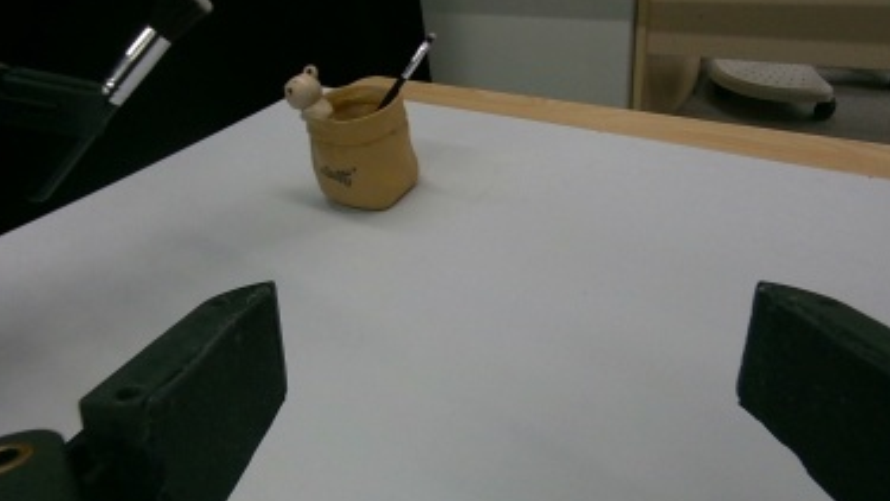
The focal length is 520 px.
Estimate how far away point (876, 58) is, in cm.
114.3
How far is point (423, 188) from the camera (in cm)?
42.7
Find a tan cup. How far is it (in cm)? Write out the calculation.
Location: (366, 165)
Edges: (312, 158), (409, 138)
Apparent span = √((409 − 312)² + (158 − 138)²) = 99 px
Real span ≈ 7.7 cm
Depth = focal length × real span / apparent span = 520 × 7.7 / 99 = 40.4 cm
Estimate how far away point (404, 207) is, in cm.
40.7
